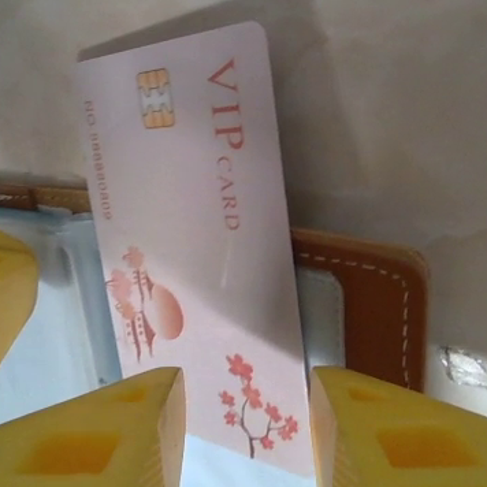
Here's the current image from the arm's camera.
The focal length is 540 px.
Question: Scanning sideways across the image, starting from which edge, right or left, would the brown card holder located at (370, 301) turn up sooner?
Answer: right

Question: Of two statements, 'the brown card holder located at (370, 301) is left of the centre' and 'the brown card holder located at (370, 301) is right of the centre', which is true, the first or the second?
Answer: the second

